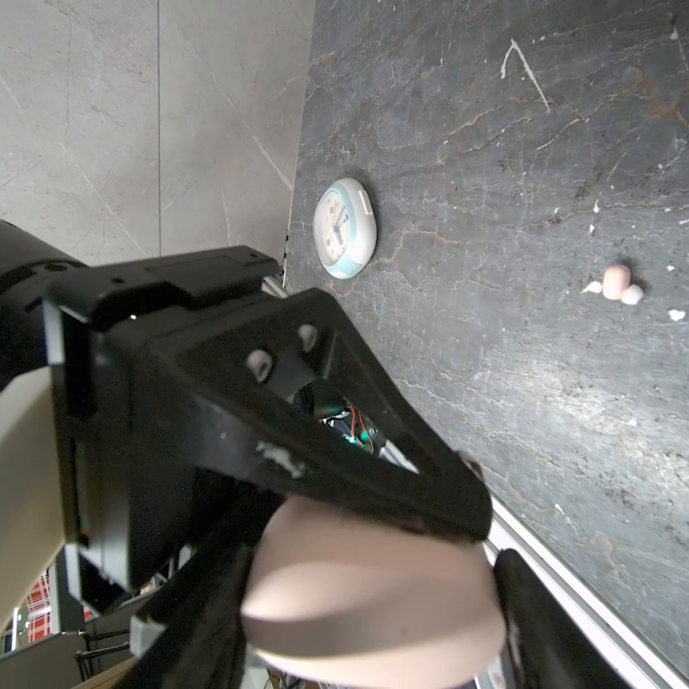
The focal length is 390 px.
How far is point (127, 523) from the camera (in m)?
0.09
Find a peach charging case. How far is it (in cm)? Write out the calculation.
Position in the image: (371, 596)
Edges: (249, 574), (502, 637)
Size in pixels = sqrt((502 - 249)^2 + (637 - 574)^2) = 261 px
Physical size ≈ 5.6 cm
Depth = focal length * physical size / size in pixels = 390 * 5.6 / 261 = 8.4 cm
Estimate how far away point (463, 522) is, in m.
0.09
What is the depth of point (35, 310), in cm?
12.1
